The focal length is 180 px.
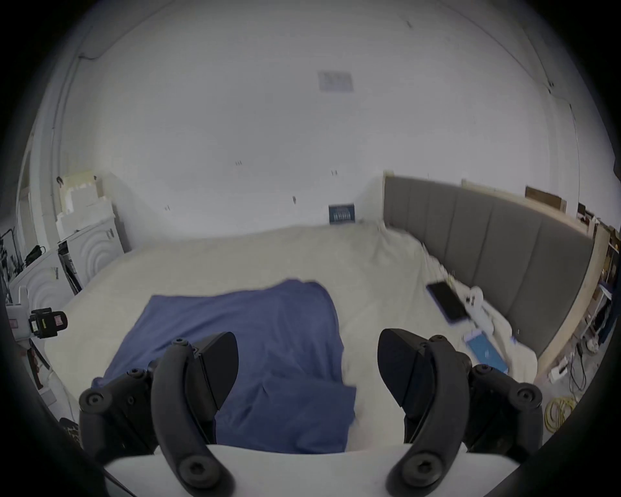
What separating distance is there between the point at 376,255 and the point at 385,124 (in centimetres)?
93.8

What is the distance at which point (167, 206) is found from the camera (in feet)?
3.581

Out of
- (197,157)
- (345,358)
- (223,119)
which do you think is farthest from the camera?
(197,157)

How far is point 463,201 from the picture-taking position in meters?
0.445

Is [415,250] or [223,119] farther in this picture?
[223,119]

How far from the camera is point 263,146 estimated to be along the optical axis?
1013 mm

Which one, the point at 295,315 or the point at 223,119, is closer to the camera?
the point at 295,315

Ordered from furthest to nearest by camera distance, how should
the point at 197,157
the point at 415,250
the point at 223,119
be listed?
the point at 197,157, the point at 223,119, the point at 415,250

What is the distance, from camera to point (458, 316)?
1.202 feet

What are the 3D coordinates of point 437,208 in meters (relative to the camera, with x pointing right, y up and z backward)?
(0.485, 0.154, -0.586)

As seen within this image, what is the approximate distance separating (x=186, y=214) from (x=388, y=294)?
53.37 inches

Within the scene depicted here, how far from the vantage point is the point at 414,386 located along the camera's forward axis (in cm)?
6.0

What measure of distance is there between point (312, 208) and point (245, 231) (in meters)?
0.489

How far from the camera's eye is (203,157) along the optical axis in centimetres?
99.5

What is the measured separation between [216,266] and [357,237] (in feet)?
2.215

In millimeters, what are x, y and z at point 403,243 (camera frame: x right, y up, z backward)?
(407, 24, -745)

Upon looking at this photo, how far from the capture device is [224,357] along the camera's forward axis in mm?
85

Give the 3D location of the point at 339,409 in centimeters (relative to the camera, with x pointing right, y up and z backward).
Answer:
(4.8, -27.3, -23.2)

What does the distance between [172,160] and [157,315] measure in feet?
3.637

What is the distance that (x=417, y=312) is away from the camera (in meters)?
0.421

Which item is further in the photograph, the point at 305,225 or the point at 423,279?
the point at 305,225

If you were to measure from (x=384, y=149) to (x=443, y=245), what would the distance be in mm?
825

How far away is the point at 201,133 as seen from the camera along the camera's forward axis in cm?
92.2
